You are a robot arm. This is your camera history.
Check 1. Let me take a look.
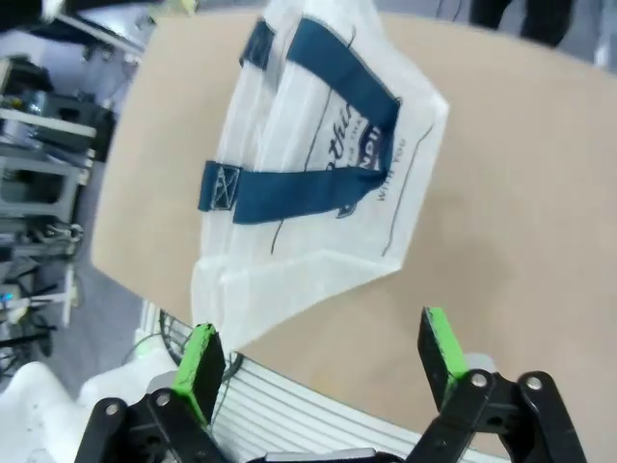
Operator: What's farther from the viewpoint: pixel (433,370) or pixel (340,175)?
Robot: pixel (340,175)
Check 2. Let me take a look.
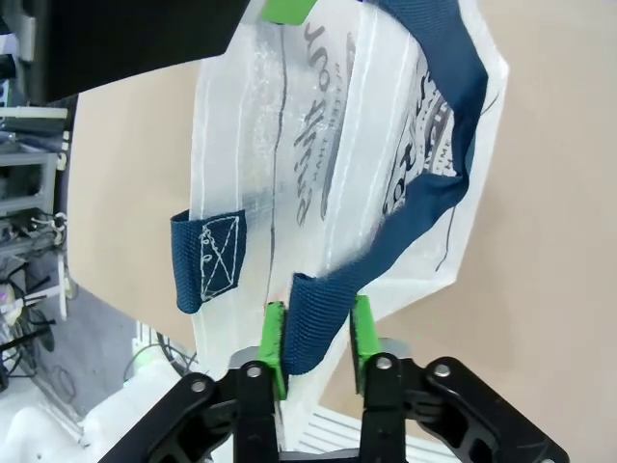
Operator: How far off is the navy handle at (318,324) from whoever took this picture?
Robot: approximately 11.6 centimeters
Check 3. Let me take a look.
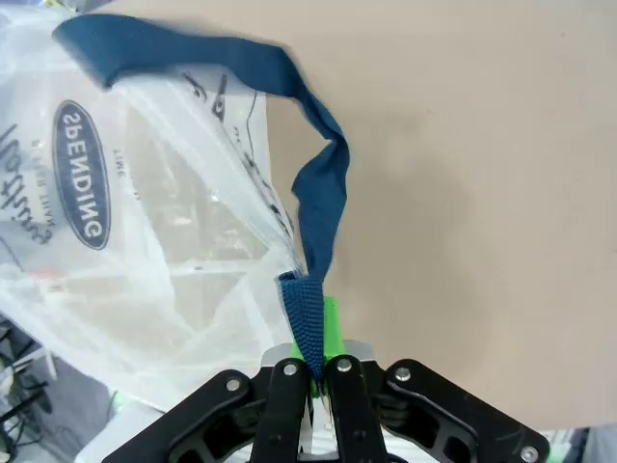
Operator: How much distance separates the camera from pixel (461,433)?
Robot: approximately 7.4 centimeters
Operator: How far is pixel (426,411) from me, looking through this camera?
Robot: approximately 8.4 centimeters
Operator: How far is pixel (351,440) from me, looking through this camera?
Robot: approximately 7.2 centimeters
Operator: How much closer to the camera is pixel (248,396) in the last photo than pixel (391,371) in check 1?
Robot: 36.4 centimeters
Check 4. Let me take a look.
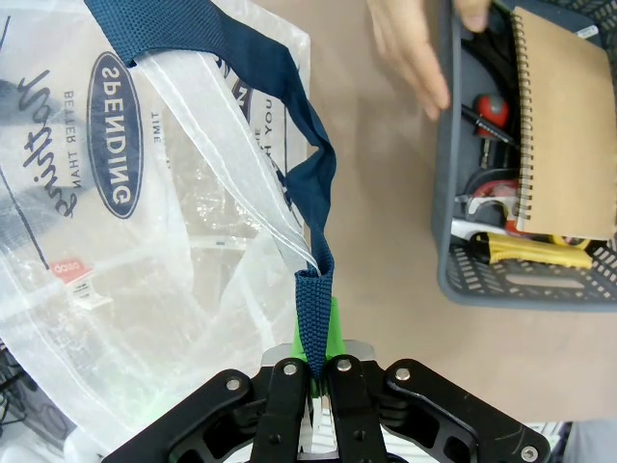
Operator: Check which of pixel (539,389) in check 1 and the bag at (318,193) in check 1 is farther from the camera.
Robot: the bag at (318,193) in check 1
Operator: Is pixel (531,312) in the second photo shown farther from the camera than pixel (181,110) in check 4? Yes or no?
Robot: yes
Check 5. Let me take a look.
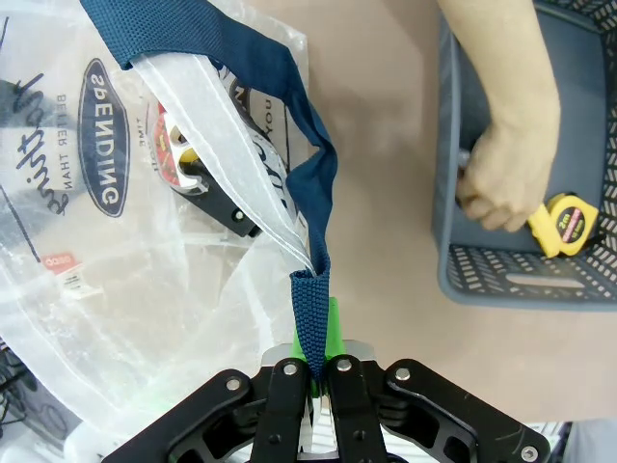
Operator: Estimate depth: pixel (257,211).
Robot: approximately 10.5 centimeters
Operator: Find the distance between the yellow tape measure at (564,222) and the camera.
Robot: approximately 30.5 centimeters
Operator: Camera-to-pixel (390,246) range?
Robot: approximately 35.9 centimeters
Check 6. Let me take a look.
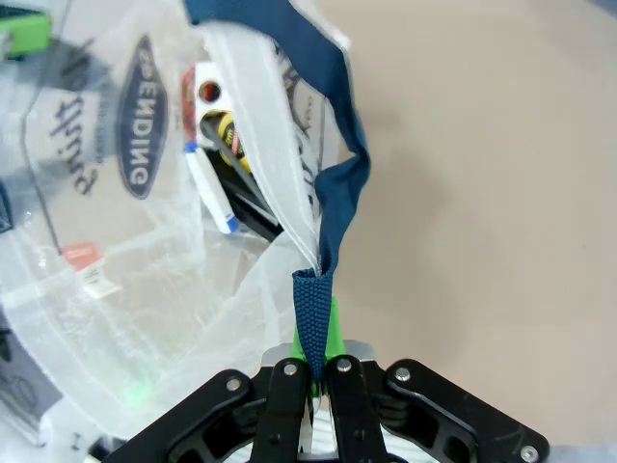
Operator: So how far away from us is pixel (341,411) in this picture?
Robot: approximately 8.1 centimeters
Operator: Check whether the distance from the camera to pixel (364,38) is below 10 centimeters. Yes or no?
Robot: no
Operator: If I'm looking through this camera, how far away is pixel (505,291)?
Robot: approximately 35.6 centimeters
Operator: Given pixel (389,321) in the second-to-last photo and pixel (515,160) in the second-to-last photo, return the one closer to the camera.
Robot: pixel (515,160) in the second-to-last photo
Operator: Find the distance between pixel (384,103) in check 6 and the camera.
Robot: approximately 34.0 centimeters
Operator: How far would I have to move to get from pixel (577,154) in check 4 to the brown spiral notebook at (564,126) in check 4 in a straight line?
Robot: approximately 3.0 centimeters
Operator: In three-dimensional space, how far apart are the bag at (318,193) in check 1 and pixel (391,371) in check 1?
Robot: approximately 29.2 centimeters
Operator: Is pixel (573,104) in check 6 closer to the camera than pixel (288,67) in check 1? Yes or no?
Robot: no
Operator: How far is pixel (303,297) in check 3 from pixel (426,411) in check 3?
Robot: approximately 5.5 centimeters
